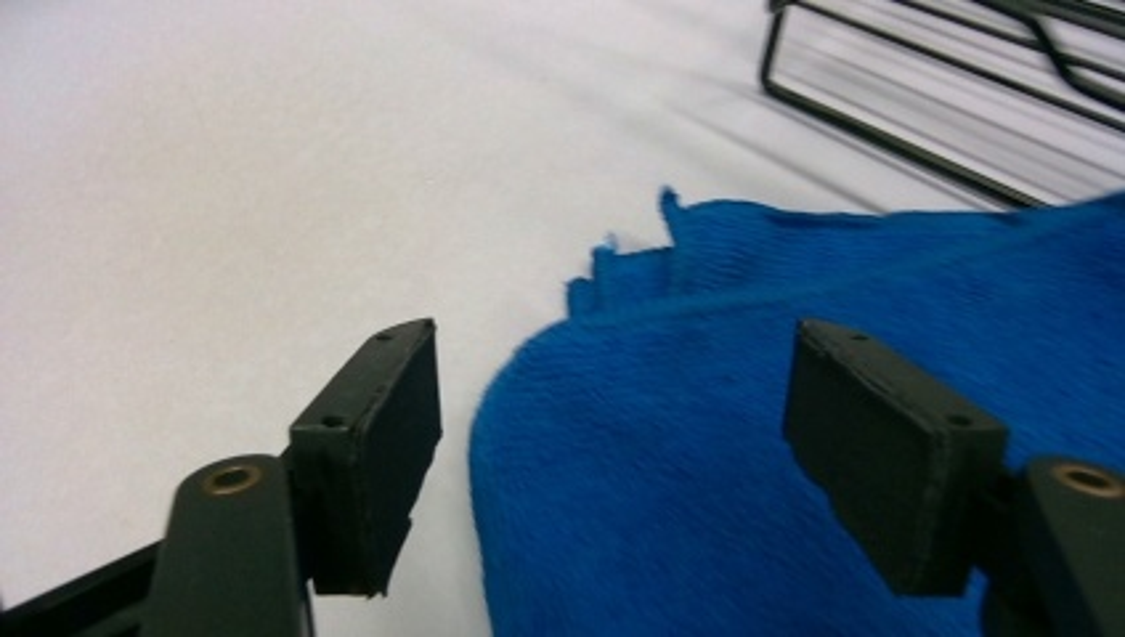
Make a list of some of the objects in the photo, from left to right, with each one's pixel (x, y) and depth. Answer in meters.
blue cloth: [632, 471], 0.120 m
black wire rack: [1009, 102], 0.191 m

